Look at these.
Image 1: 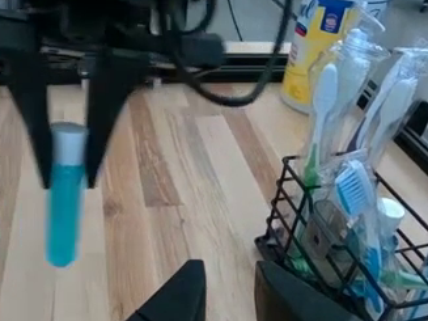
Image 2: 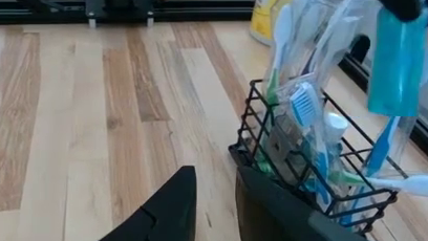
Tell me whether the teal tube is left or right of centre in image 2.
Right
